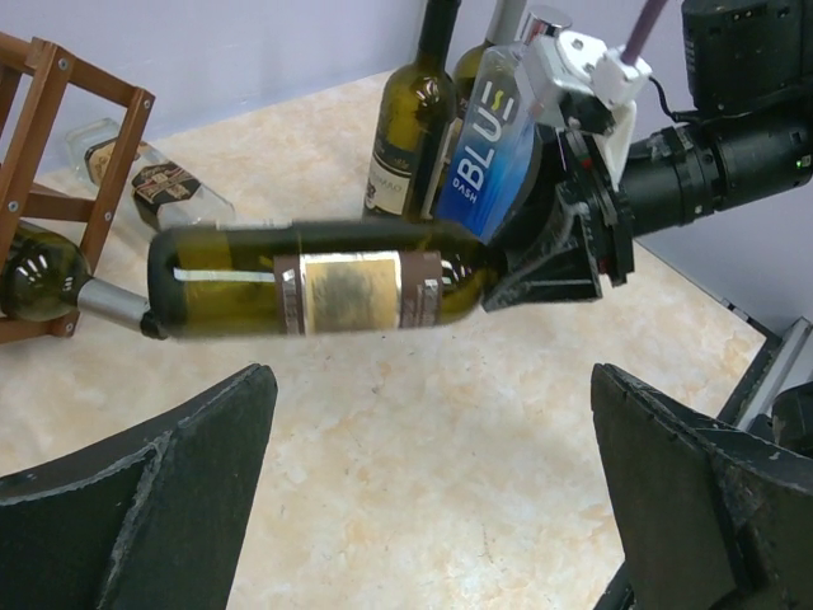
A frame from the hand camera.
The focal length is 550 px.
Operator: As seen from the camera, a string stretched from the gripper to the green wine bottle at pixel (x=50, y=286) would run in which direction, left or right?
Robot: left
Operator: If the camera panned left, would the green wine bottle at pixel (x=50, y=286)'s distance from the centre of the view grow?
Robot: no
